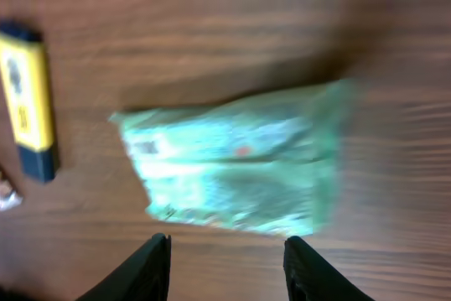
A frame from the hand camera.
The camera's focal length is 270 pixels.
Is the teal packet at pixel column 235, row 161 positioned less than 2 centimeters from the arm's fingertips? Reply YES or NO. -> NO.
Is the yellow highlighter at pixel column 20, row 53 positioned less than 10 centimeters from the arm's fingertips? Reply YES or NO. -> NO.
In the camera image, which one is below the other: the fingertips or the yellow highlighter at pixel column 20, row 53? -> The fingertips.
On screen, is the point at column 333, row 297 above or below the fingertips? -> Below.
